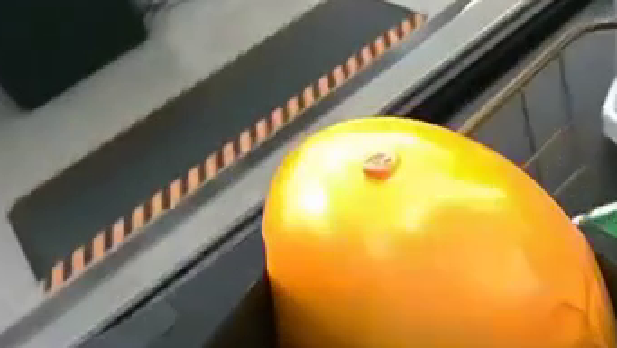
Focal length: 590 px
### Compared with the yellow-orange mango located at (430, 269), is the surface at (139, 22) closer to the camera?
no

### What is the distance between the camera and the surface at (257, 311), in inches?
3.3

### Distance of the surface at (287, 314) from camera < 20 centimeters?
yes

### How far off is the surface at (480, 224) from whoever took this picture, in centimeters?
7.6

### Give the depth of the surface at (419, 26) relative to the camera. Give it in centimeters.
197.3

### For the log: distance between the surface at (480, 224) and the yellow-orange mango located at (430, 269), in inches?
0.4

